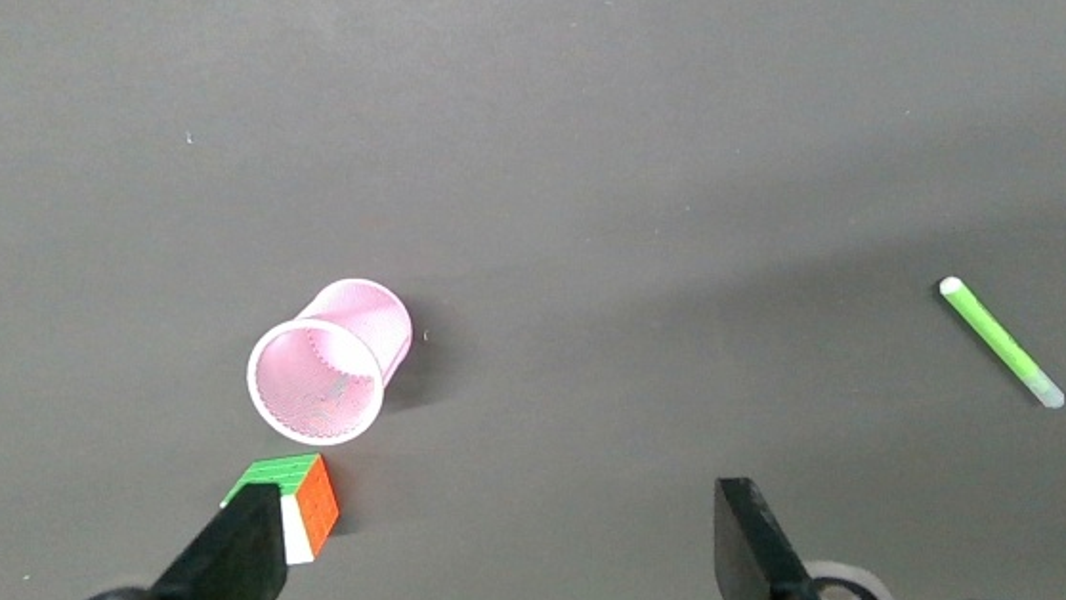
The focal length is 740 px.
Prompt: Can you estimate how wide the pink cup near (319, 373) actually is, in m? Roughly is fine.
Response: That'd be about 0.08 meters.

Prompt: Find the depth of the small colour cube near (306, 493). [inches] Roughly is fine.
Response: Around 22 inches.

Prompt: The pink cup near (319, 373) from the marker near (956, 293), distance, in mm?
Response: Straight line: 459 millimeters.

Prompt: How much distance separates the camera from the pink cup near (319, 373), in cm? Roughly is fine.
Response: 53 centimeters from the camera.

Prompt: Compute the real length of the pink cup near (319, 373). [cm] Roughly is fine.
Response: Looks like 13 centimeters.

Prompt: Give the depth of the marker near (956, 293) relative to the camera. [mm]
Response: 523 millimeters, roughly.

